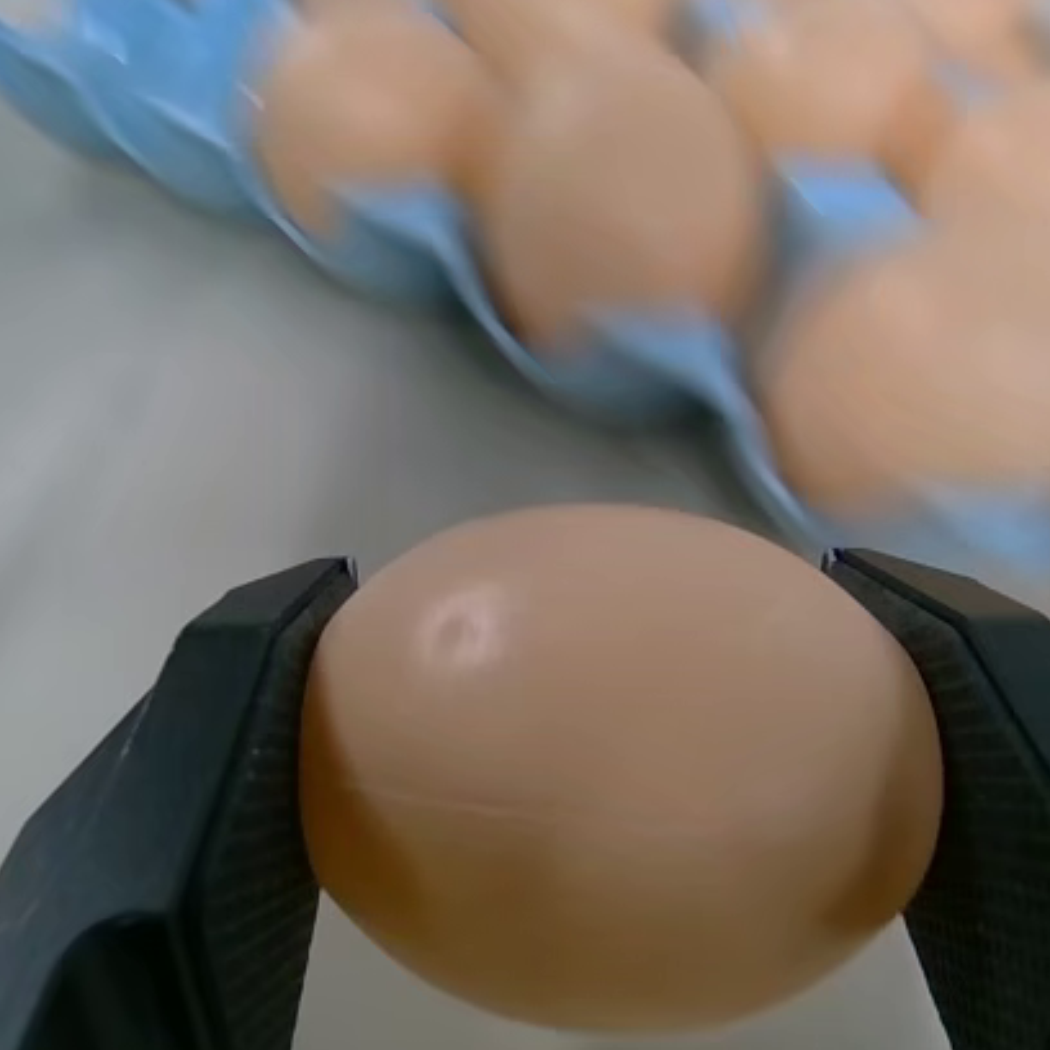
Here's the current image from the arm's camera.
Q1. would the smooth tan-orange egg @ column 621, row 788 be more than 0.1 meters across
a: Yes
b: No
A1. b: No

